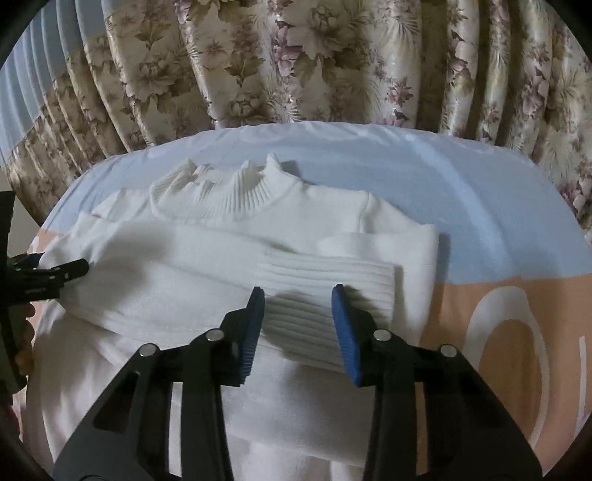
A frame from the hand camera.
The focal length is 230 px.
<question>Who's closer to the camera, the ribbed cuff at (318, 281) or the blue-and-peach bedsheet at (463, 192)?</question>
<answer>the ribbed cuff</answer>
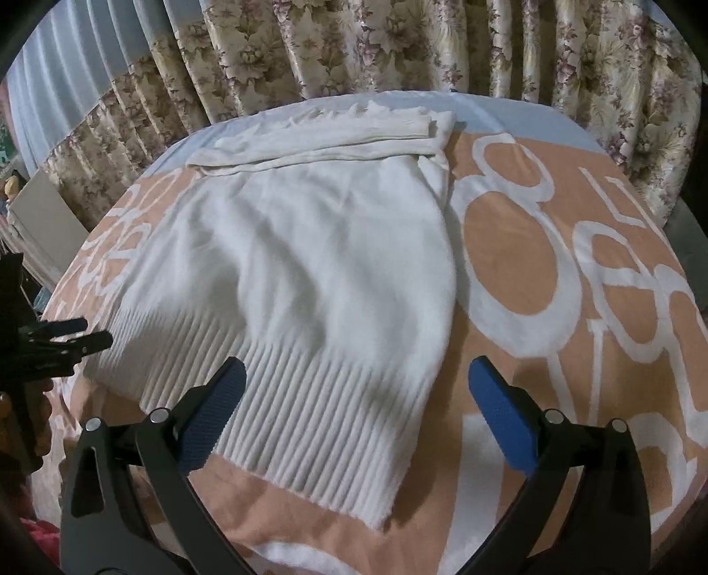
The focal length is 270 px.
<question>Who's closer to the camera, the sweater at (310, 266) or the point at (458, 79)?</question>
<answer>the sweater at (310, 266)</answer>
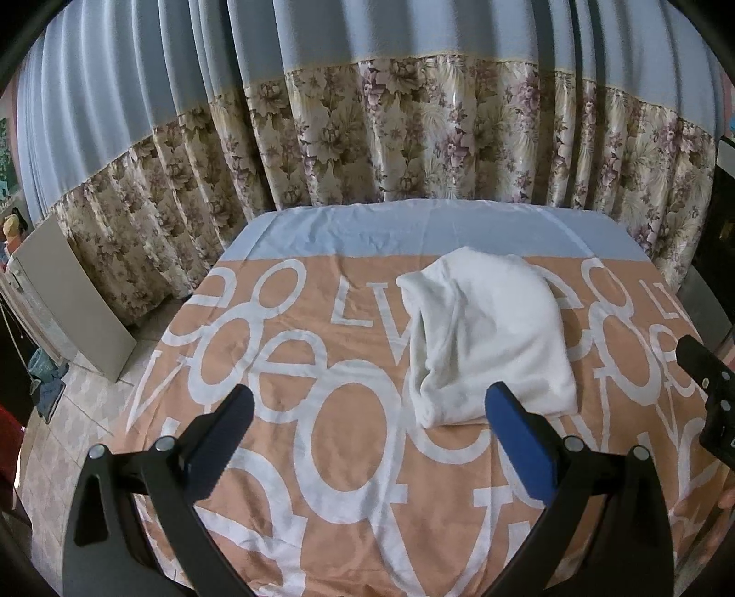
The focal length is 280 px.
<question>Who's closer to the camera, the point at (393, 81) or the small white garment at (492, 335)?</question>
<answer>the small white garment at (492, 335)</answer>
